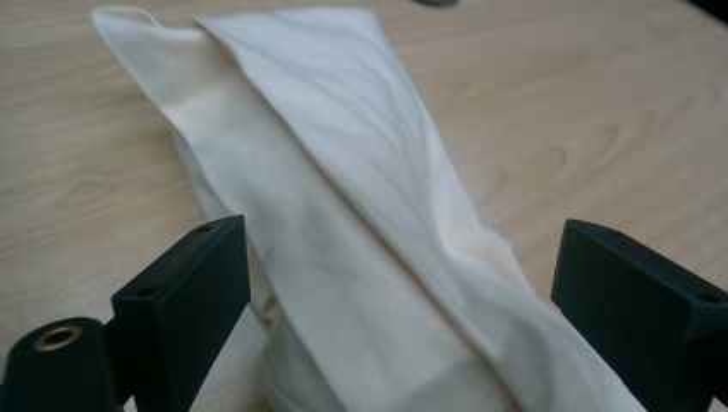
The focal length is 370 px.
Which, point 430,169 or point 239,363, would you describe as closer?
point 239,363

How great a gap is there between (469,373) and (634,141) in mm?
191

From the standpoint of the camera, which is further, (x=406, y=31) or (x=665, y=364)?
(x=406, y=31)

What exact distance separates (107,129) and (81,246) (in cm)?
5.9

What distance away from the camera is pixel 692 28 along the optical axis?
0.313 meters

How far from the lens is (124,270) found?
13.3 centimetres

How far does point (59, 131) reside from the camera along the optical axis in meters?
0.162

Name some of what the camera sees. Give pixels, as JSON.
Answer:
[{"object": "folded cloth", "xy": [344, 172]}]

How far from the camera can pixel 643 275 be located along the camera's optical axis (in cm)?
6.6

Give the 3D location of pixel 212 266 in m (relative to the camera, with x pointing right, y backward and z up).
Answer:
(-0.031, -0.076, -0.012)

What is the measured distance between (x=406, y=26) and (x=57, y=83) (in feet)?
0.656

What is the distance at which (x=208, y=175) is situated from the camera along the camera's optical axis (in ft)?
0.462

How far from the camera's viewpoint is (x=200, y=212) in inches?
5.82

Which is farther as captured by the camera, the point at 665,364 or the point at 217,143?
the point at 217,143

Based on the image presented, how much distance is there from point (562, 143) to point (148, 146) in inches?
8.27

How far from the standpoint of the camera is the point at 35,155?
0.154 metres

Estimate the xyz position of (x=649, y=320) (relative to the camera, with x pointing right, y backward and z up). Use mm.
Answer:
(50, -65, -20)

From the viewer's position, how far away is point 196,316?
7.0 cm
